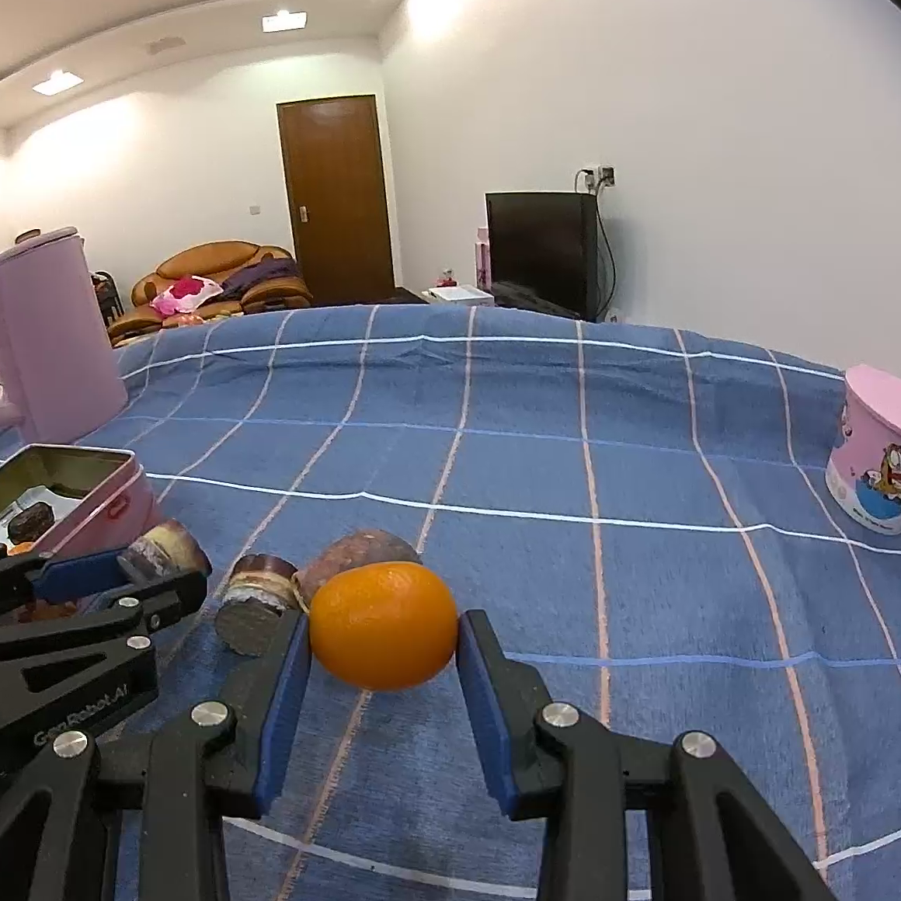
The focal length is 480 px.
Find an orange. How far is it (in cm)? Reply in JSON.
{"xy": [380, 621], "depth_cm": 10.9}
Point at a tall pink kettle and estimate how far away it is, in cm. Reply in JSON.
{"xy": [35, 292], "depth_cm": 33.8}
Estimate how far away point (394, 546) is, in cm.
17.5
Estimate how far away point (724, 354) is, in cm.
29.5
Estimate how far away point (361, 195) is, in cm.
369.9
